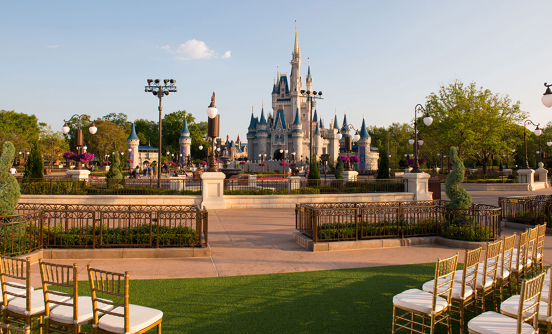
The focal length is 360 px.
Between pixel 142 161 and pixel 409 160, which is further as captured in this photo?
pixel 142 161

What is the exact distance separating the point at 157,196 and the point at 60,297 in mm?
12040

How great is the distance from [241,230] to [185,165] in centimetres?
5354

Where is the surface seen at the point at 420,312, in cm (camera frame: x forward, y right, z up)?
(379, 153, -154)

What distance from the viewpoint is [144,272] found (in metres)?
6.44

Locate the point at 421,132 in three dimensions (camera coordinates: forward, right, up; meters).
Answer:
(38.78, 15.80, 3.77)

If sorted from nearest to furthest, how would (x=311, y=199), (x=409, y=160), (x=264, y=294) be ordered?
(x=264, y=294) < (x=311, y=199) < (x=409, y=160)

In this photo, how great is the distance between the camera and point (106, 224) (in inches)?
410

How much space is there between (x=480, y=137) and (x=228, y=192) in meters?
27.9

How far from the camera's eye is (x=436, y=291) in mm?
3787

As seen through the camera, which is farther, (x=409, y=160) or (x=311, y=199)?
(x=409, y=160)

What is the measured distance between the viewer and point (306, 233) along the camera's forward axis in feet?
29.4

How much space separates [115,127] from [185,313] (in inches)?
2760

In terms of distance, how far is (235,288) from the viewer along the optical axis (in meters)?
5.64

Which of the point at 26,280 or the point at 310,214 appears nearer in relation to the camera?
the point at 26,280

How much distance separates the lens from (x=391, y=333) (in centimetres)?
415

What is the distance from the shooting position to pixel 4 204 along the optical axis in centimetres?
681

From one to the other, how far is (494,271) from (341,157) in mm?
23197

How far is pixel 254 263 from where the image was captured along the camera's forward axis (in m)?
7.17

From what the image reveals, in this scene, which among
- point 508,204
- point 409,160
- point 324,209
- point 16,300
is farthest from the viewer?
point 409,160

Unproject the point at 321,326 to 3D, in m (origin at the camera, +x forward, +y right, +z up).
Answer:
(4.32, 0.55, -1.92)

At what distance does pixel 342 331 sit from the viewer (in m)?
4.19

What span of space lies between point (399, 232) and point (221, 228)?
5.22 meters
